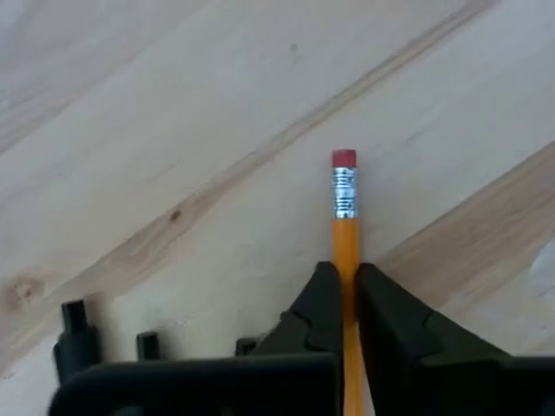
- How far does the surface at (335,37) lie from the point of view of this shot? A rough figure will do. Answer in a sentence.
- The surface at (335,37) lies at roughly 0.09 meters from the camera.
- Compute the depth of the thin orange pencil at (343,220) in camera coordinates. A rough figure will do. Answer in a sentence.
- Looking through the camera, the thin orange pencil at (343,220) is about 0.09 meters away.
- The surface at (357,274) is how far from the camera? A rough figure will do. Answer in a sentence.
- The picture puts the surface at (357,274) at a depth of 0.09 meters.
- Could you estimate how far the surface at (227,347) is from the camera? A rough figure will do. Answer in a sentence.
- The range from the camera to the surface at (227,347) is 0.09 meters.
- Find the distance between the surface at (335,37) and the thin orange pencil at (343,220). A rough figure will do. Answer in a sentence.
- As the crow flies, the surface at (335,37) to the thin orange pencil at (343,220) is 0.05 meters.
- Can you estimate how far the surface at (332,259) is from the surface at (257,79)? A rough figure will do. Answer in a sentence.
- distance from the surface at (257,79) to the surface at (332,259) is roughly 0.05 meters
- Tell me the distance between the surface at (266,98) and the surface at (541,183). A rough figure will do. Answer in a sentence.
- From the surface at (266,98) to the surface at (541,183) it is 0.07 meters.
- Is the surface at (257,79) nearer than 0.04 meters to the camera or not?
- No
